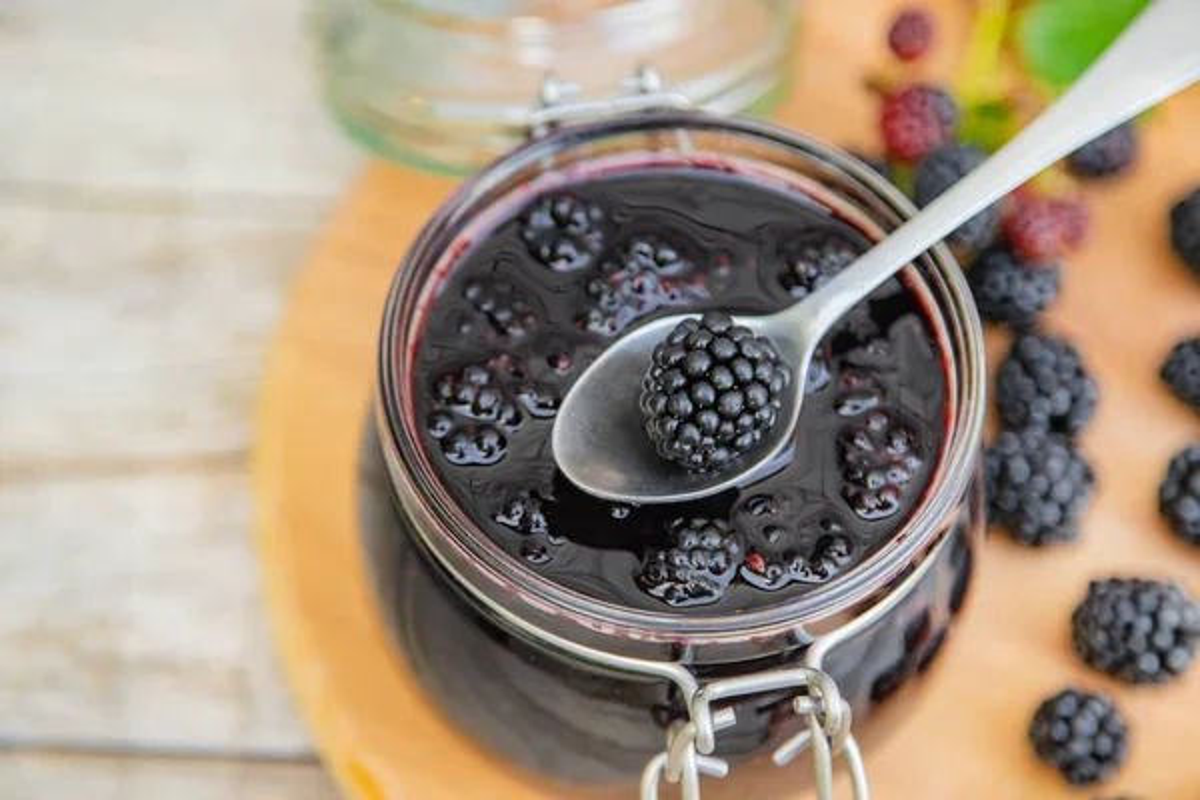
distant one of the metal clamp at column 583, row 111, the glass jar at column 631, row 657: the metal clamp
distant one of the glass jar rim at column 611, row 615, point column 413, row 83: point column 413, row 83
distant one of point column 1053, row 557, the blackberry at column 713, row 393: point column 1053, row 557
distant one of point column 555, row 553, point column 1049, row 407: point column 1049, row 407
